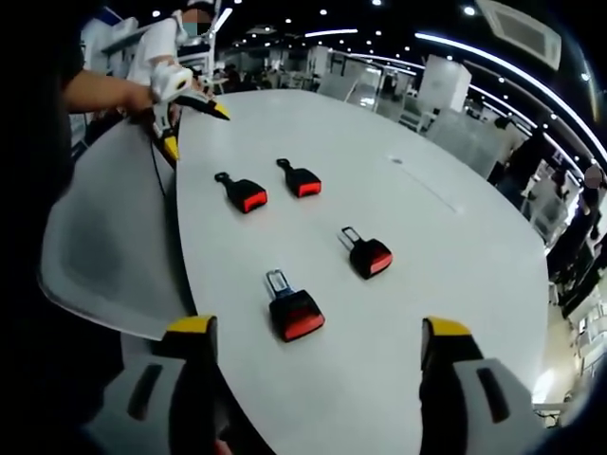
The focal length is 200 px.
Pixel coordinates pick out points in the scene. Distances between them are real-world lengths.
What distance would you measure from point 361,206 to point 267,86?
4935 mm

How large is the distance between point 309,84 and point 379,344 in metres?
5.218

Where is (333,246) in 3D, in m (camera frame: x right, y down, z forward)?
(0.035, 0.022, 0.294)

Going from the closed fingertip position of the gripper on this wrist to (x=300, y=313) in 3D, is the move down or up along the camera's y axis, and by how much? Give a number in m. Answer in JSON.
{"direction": "down", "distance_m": 0.022}

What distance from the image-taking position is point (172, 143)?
0.872 feet

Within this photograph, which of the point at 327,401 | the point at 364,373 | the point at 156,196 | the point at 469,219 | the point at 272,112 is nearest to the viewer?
the point at 327,401

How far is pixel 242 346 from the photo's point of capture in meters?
0.181

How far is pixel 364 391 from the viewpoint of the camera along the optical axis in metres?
0.159

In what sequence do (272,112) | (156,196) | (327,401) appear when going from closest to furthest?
1. (327,401)
2. (156,196)
3. (272,112)

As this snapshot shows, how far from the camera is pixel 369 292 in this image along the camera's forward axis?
247 mm

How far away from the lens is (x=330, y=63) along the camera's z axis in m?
3.705

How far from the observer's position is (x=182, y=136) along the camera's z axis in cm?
56.7

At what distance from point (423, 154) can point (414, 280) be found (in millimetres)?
653

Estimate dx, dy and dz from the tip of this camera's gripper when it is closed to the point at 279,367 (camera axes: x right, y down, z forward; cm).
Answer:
(-3.5, 7.8, 4.6)

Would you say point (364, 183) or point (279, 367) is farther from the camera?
point (364, 183)

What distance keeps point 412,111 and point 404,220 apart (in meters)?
3.543

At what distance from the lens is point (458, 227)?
1.239ft

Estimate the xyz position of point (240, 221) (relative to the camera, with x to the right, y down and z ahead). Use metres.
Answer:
(-0.111, -0.017, 0.307)

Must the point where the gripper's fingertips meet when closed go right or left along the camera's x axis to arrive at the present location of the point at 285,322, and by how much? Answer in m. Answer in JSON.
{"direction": "left", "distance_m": 0.029}

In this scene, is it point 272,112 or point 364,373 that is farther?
point 272,112

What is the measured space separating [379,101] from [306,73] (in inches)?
74.84

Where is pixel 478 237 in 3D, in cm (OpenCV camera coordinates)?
(41.8, 1.3, 36.7)

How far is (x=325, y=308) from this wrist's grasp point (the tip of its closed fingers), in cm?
10.6

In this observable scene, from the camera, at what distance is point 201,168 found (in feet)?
1.347

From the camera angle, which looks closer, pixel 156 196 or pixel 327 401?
pixel 327 401

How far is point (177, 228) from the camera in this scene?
0.310 meters

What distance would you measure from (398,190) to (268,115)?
0.668m
